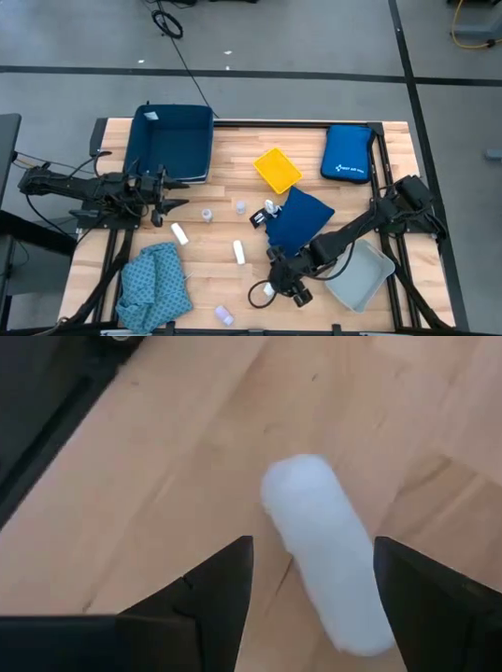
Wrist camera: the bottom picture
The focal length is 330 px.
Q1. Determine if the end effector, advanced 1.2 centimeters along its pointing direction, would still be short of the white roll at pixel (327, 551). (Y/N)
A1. Y

